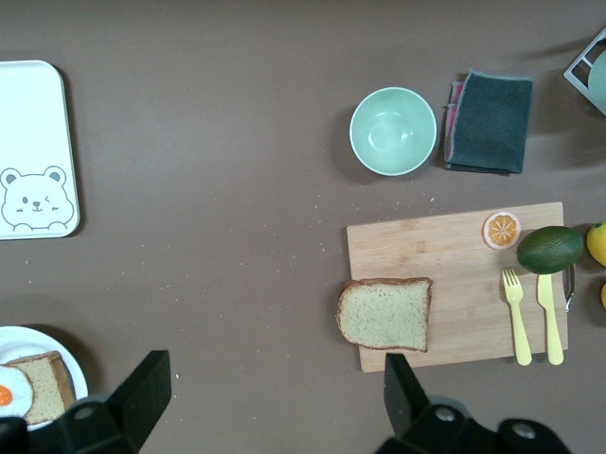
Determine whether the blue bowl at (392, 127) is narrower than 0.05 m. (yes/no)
no

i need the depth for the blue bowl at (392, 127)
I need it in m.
0.536

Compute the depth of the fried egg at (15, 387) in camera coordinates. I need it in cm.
58.1

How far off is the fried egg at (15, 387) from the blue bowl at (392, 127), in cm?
71.6

